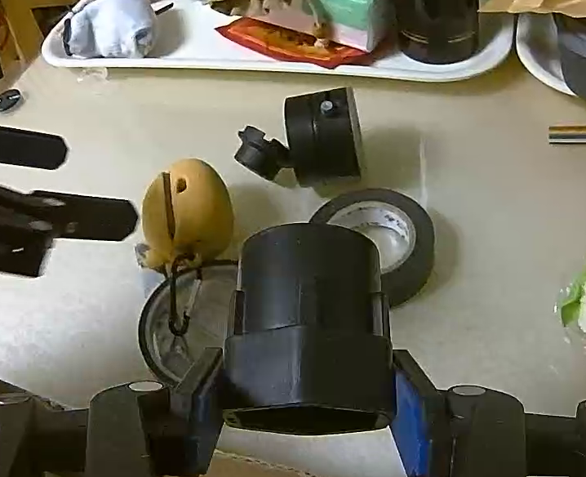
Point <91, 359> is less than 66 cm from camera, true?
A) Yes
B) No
A) Yes
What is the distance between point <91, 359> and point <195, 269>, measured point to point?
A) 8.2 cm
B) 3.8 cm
A) 8.2 cm
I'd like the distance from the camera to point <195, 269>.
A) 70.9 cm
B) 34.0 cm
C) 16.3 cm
B) 34.0 cm
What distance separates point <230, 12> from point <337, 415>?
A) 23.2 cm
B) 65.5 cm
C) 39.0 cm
C) 39.0 cm
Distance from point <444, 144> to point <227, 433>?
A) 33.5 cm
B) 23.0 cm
B) 23.0 cm
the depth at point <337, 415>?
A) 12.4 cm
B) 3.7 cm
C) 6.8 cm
A) 12.4 cm
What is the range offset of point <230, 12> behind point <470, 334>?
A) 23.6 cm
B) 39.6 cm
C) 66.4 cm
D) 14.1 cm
D) 14.1 cm
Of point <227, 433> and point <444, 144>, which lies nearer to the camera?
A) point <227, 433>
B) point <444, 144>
A) point <227, 433>
